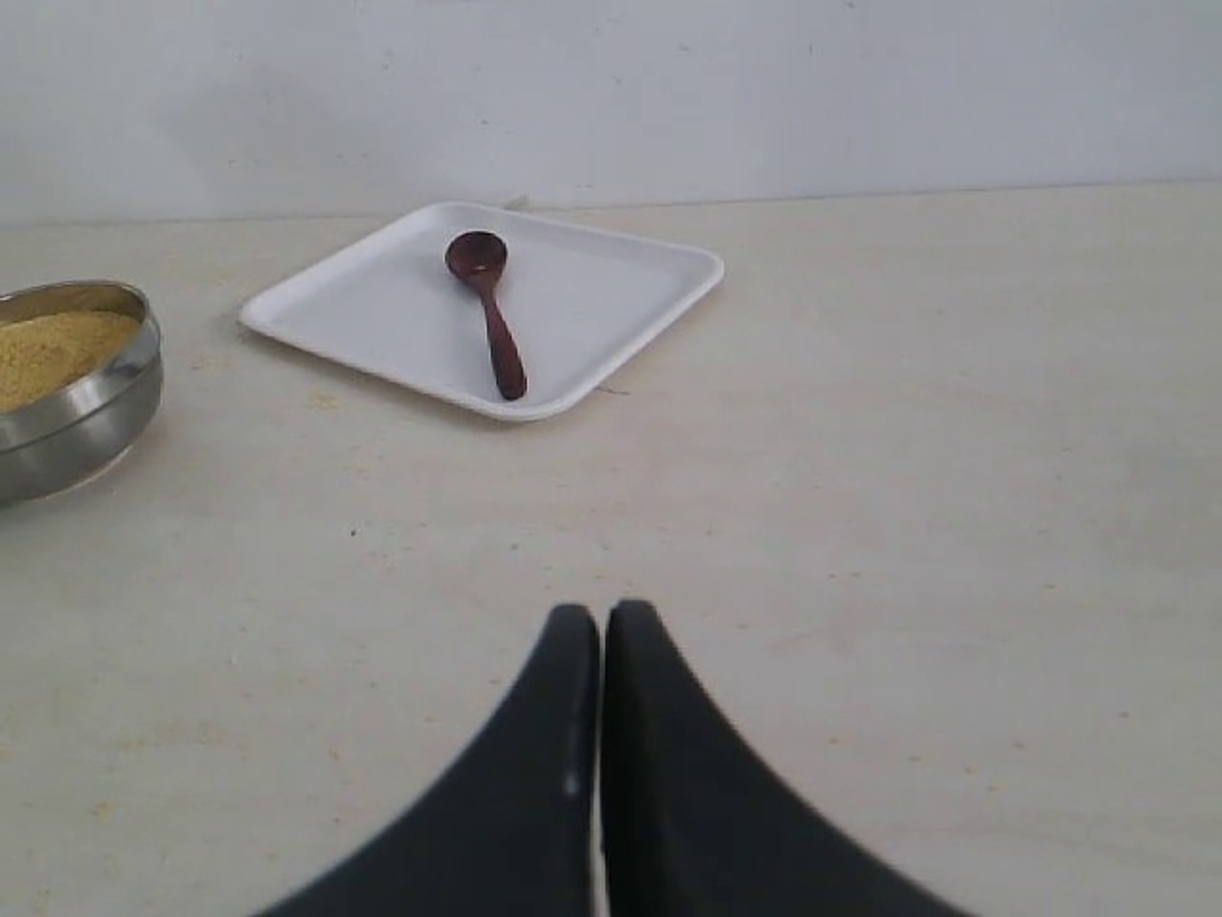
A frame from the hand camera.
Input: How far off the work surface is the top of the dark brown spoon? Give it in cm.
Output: 2.1cm.
